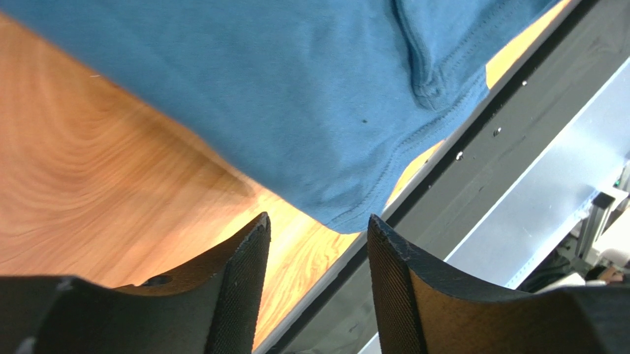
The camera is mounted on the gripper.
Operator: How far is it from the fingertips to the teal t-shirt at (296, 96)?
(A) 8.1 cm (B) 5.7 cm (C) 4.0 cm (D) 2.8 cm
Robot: B
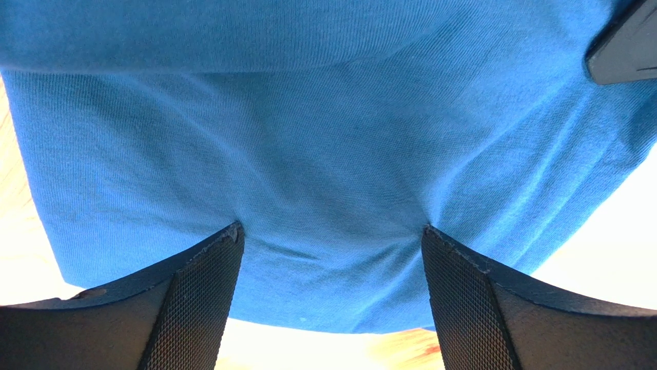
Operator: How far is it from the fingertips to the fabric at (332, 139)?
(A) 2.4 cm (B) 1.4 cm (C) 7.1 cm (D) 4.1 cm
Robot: D
